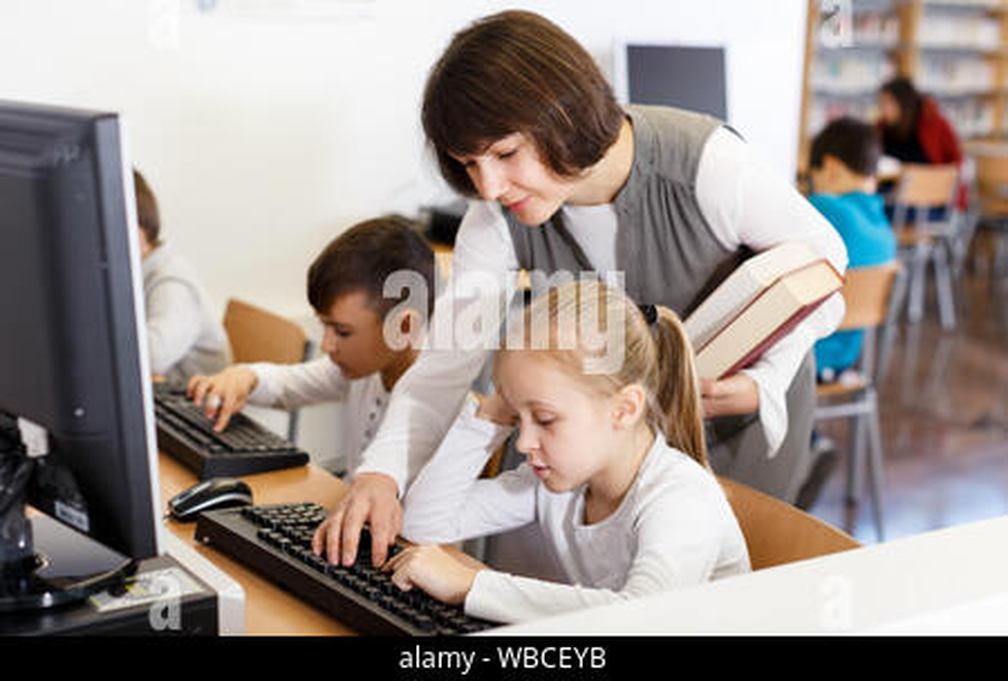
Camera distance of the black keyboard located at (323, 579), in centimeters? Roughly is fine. 209 cm
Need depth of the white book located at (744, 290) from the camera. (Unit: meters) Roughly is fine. 2.45 m
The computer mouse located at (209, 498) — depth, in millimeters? 2365 mm
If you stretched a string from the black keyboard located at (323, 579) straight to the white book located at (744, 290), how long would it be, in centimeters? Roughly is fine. 75 cm
